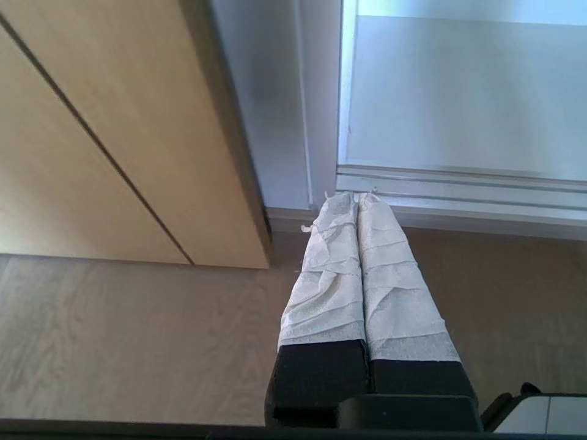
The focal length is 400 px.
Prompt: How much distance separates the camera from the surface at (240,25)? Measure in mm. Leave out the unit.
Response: 451

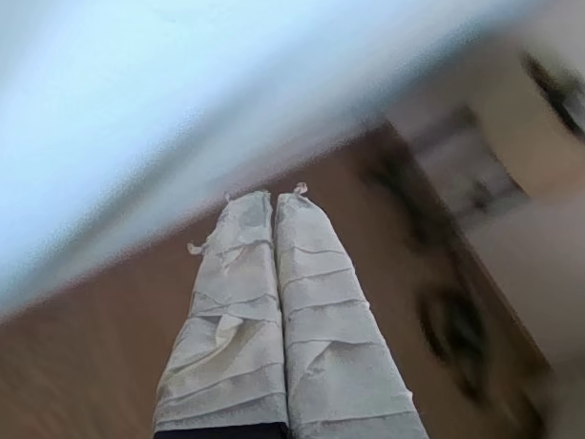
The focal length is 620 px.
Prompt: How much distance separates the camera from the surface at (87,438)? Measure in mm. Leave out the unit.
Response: 1010

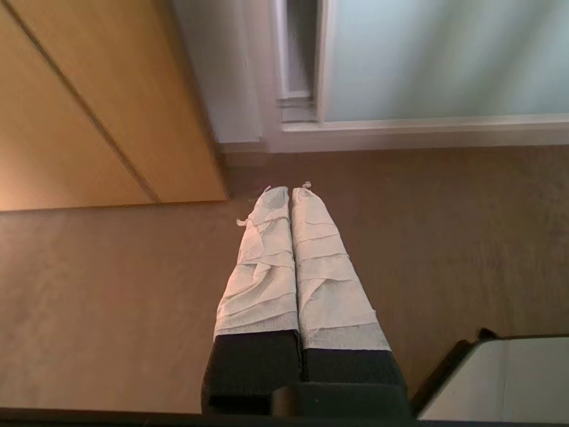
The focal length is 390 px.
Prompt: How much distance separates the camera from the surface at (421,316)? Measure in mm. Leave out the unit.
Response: 746

